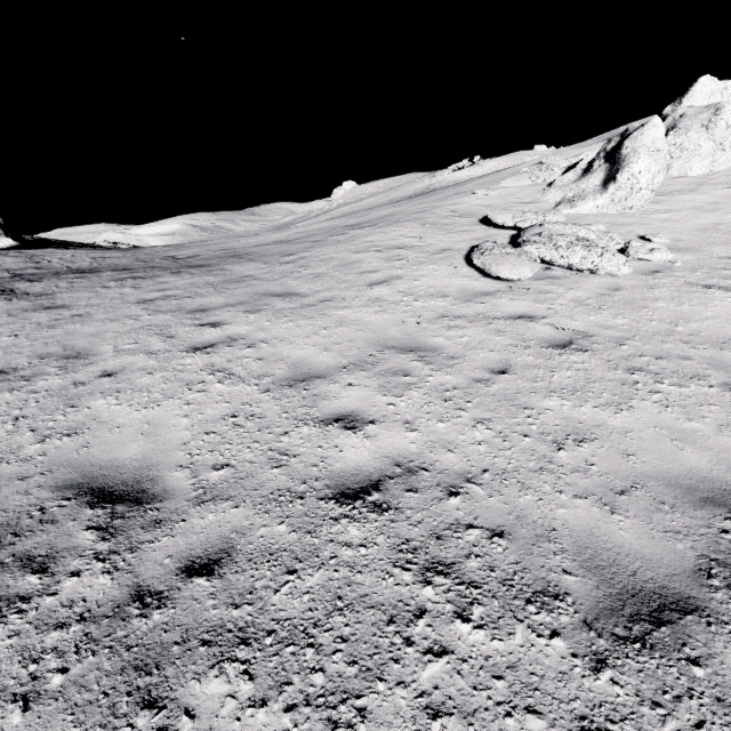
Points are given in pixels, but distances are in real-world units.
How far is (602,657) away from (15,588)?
4.06 metres

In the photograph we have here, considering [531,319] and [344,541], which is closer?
[344,541]

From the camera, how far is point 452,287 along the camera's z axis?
7867mm

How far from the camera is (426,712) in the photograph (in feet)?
6.50

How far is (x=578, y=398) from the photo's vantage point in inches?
176

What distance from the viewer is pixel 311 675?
2154 mm

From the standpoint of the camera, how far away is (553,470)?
3.54 m

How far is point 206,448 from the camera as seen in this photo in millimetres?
4066

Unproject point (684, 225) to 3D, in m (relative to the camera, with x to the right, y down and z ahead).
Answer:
(9.09, -3.98, 10.41)

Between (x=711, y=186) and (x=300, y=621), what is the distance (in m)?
17.3

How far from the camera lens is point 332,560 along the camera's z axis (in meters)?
2.81

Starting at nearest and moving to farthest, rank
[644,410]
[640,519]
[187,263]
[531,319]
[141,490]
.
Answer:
[640,519]
[141,490]
[644,410]
[531,319]
[187,263]

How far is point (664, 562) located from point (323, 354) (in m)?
4.49

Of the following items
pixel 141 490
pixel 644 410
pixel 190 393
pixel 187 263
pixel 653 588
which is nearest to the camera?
pixel 653 588

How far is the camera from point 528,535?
292 cm

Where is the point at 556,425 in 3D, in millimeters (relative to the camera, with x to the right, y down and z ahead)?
(2131, 668, 4070)

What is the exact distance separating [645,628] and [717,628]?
1.42 feet

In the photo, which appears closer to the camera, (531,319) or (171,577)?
(171,577)

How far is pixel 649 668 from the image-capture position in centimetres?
211

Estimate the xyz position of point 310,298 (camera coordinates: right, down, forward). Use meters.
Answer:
(-1.23, -1.48, 8.11)

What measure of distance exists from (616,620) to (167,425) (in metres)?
4.63

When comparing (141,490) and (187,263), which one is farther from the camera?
(187,263)

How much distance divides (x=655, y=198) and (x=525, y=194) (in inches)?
162
